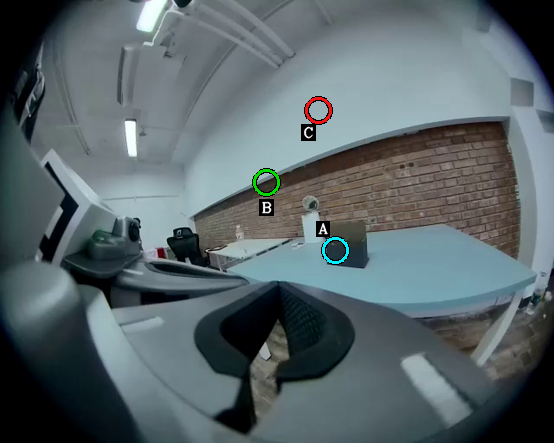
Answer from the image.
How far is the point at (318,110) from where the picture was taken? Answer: 0.836 m
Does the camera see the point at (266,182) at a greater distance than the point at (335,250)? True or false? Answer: true
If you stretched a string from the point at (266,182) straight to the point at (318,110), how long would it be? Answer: 0.874 m
